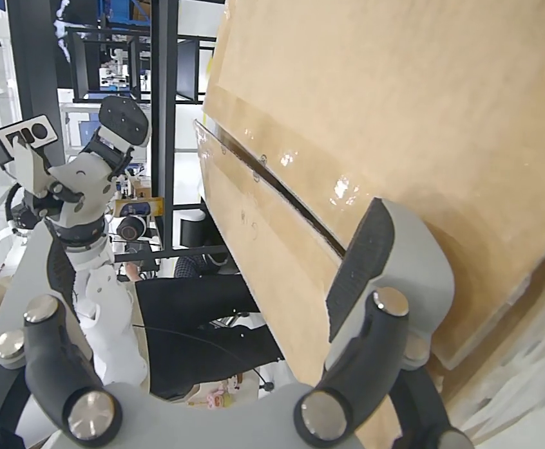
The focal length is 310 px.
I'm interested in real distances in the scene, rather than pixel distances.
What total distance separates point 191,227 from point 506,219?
1410 millimetres

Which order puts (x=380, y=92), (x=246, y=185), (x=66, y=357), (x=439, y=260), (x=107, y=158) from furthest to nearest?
(x=107, y=158)
(x=246, y=185)
(x=380, y=92)
(x=439, y=260)
(x=66, y=357)

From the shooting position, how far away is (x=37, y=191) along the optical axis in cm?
23.2

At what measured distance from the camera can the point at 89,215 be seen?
0.303m

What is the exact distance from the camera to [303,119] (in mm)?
152

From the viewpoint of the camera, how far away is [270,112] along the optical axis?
0.580 ft

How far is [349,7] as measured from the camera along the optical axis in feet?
0.396

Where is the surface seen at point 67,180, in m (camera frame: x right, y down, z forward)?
(-0.193, -0.037, 0.265)

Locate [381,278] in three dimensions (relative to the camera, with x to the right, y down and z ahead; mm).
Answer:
(25, 14, 82)

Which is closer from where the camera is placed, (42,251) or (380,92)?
(42,251)

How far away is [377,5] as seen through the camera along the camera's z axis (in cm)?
11.0

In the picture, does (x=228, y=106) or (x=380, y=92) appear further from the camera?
(x=228, y=106)

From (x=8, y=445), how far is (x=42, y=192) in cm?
24.1

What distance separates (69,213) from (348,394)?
0.972 feet

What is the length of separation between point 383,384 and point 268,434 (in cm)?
2.6

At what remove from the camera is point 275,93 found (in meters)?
0.171

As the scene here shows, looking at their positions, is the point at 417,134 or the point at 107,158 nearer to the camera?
the point at 417,134

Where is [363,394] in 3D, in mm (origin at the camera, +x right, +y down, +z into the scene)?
(18, 35, 71)

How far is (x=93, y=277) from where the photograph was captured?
385 millimetres

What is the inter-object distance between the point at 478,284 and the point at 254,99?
5.88 inches

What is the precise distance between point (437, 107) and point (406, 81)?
0.015 meters

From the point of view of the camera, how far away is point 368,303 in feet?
0.258

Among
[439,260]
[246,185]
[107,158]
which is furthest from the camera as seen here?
[107,158]
